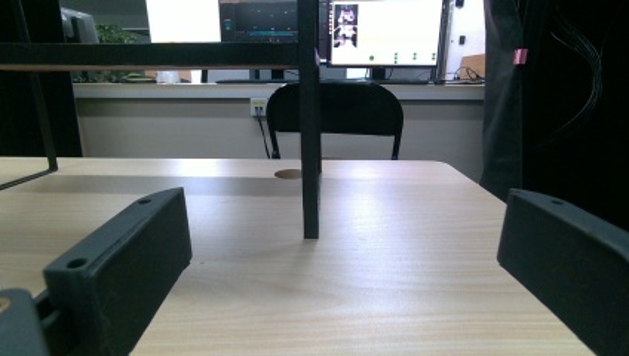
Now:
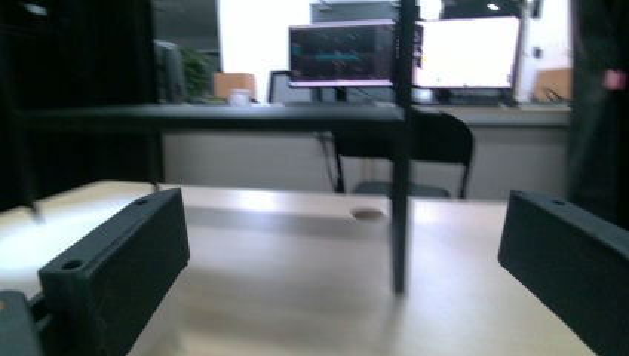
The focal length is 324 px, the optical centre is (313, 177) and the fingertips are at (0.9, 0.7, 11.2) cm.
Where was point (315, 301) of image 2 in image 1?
[234, 249]
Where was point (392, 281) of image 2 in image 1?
[303, 227]
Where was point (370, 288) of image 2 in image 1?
[288, 235]
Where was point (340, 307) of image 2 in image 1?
[254, 253]
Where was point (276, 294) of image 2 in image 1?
[195, 246]
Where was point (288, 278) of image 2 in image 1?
[209, 231]
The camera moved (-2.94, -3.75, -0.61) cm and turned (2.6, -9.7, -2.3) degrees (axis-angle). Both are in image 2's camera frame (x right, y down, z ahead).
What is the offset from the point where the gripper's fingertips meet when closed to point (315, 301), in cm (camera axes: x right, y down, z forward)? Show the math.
Same point in image 1: (234, 249)
Lens distortion: small
With the camera's turn undone = (234, 249) rotated by (-2.6, 9.7, 2.3) degrees = (287, 260)
Parallax in y = 260 - 301 = -41 px
Pixels from centre = 260 - 177 = 83 px
Depth = (focal length * move down - pixels from centre * move ahead) / parallax = (324 * (-3.75) - 83 * (-0.61)) / (-41) = (-1215 - (-50.63)) / (-41) = -1164.37 / (-41) = 28.4 cm
Right of the camera = (x - centre x) * depth / focal length = (315 - 313) * 28.4 / 324 = 0.2 cm
Down from the camera = (y - centre y) * depth / focal length = (301 - 177) * 28.4 / 324 = 10.9 cm
From the fingertips = (right, down, depth) - fingertips = (0.2, 10.9, 28.4) - (0.9, 0.7, 11.2) = (-0.7, 10.2, 17.2) cm
Is that point where the fingertips would close? no
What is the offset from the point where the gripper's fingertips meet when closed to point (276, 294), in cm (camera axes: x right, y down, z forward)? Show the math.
Same point in image 1: (195, 246)
Lens distortion: small
With the camera's turn undone = (195, 246) rotated by (-2.6, 9.7, 2.3) degrees = (250, 254)
Parallax in y = 254 - 294 = -40 px
Pixels from centre = 254 - 177 = 77 px
Depth = (focal length * move down - pixels from centre * move ahead) / parallax = (324 * (-3.75) - 77 * (-0.61)) / (-40) = (-1215 - (-46.97)) / (-40) = -1168.03 / (-40) = 29.2 cm
Right of the camera = (x - centre x) * depth / focal length = (276 - 313) * 29.2 / 324 = -3.3 cm
Down from the camera = (y - centre y) * depth / focal length = (294 - 177) * 29.2 / 324 = 10.5 cm
From the fingertips = (right, down, depth) - fingertips = (-3.3, 10.5, 29.2) - (0.9, 0.7, 11.2) = (-4.2, 9.8, 18.0) cm
Is that point where the fingertips would close? no
